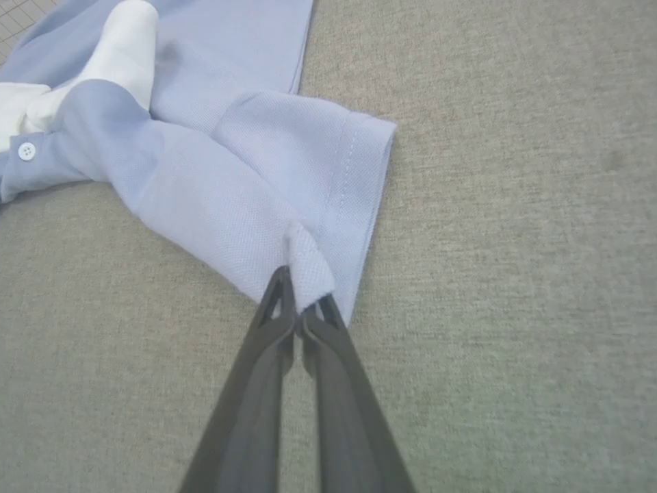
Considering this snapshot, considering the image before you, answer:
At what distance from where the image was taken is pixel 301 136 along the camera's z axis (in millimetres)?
167

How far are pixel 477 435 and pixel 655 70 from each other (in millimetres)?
165

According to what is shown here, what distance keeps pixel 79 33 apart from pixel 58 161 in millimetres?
166

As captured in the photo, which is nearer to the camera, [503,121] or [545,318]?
[545,318]

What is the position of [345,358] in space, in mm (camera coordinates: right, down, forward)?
(4, 24, 74)

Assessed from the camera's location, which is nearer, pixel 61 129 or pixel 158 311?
pixel 158 311

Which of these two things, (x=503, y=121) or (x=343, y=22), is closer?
(x=503, y=121)

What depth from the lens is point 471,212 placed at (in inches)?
5.70

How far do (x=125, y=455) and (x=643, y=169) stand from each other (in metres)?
0.250

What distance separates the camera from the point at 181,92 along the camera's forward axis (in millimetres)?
202

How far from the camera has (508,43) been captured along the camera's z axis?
6.74 inches

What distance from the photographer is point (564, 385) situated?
0.122m

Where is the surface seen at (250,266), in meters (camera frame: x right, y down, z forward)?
(-0.030, 0.008, 0.130)

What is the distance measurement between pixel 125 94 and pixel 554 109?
216 millimetres

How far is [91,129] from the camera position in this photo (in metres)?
0.169

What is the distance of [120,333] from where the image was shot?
0.544 ft

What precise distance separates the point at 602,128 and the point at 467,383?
11.6 cm

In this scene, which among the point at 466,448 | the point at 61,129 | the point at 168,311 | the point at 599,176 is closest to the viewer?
the point at 466,448

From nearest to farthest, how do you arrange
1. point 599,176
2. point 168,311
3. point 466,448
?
1. point 466,448
2. point 599,176
3. point 168,311

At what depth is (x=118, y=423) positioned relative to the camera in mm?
152

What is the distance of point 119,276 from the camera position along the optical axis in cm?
17.8

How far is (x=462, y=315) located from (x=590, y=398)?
0.151 ft

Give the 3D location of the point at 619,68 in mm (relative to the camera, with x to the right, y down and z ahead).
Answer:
(124, -76, 154)
